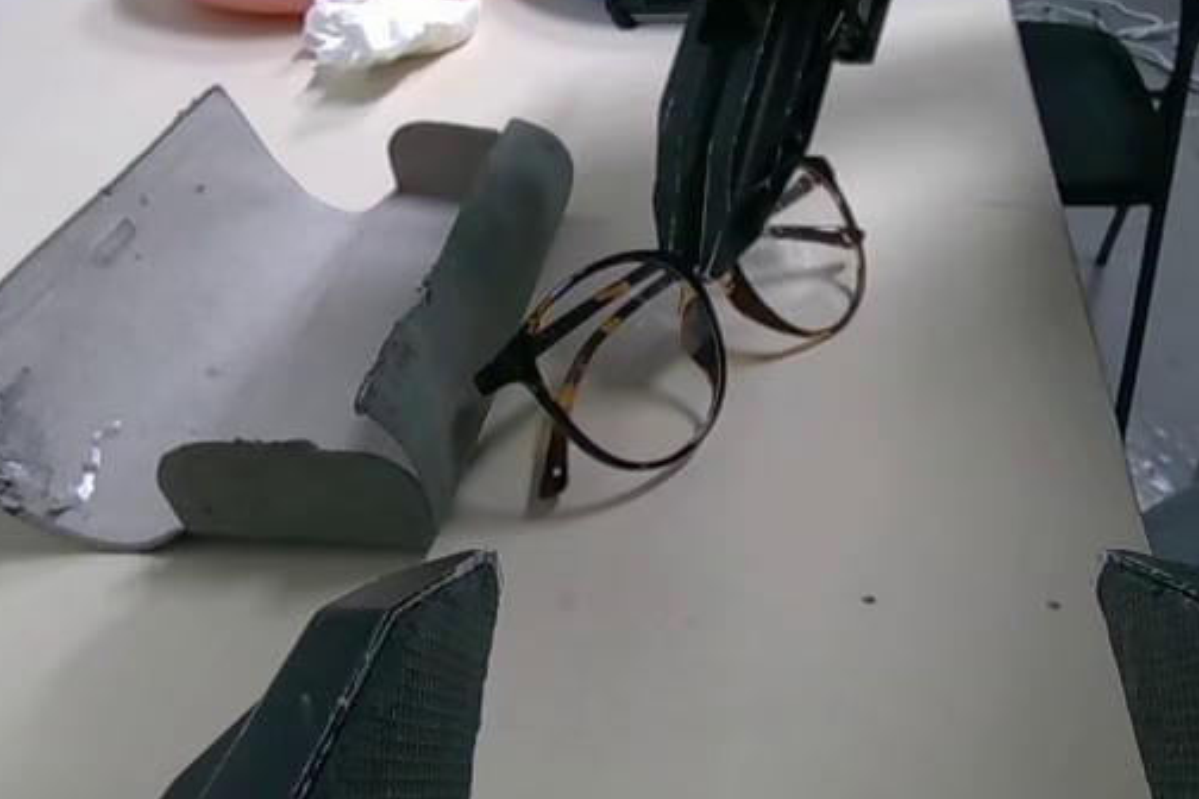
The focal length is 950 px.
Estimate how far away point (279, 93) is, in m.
0.380
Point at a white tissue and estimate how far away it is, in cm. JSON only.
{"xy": [360, 27], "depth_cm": 37.5}
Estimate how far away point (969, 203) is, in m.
0.296
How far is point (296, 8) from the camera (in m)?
0.431
